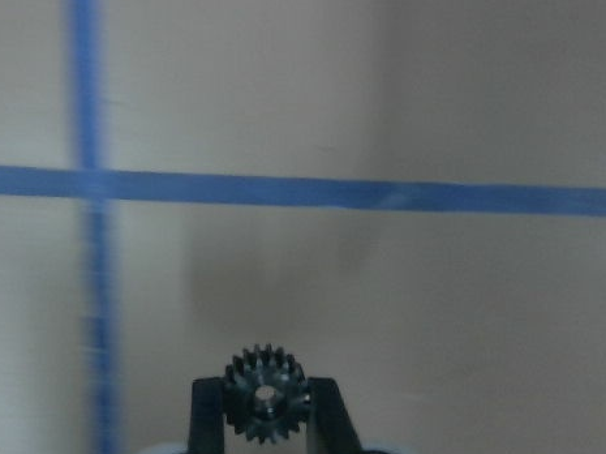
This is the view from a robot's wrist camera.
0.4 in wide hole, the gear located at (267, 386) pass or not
no
